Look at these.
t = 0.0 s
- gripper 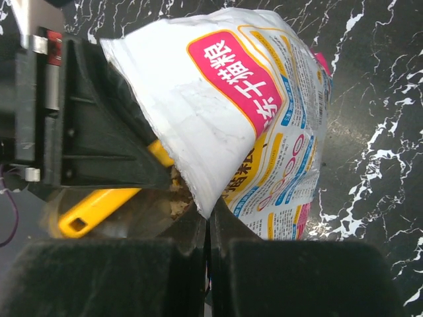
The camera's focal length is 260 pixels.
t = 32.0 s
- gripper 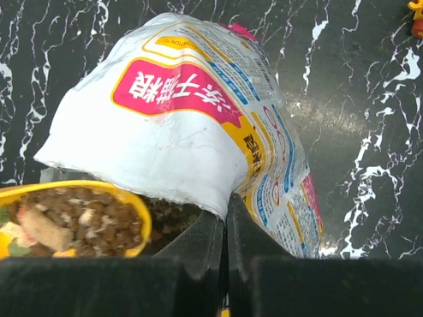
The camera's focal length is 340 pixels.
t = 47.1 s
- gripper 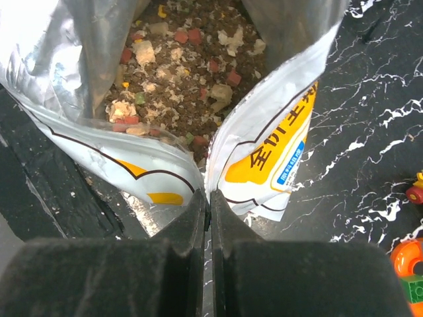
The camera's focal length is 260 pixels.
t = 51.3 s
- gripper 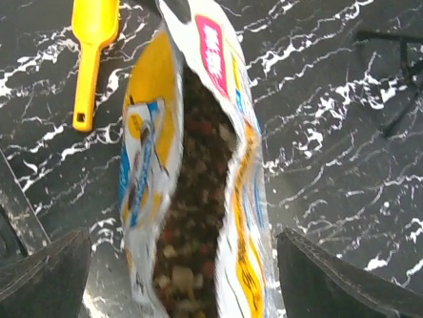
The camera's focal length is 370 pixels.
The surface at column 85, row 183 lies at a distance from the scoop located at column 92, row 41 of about 0.184 meters.
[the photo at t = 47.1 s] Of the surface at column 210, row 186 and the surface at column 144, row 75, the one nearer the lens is the surface at column 210, row 186.
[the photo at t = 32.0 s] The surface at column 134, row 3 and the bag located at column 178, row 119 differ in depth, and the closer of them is the bag located at column 178, row 119.
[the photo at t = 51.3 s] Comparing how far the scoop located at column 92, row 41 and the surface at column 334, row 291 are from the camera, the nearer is the surface at column 334, row 291.
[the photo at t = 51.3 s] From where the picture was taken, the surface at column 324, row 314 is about 0.097 meters away.
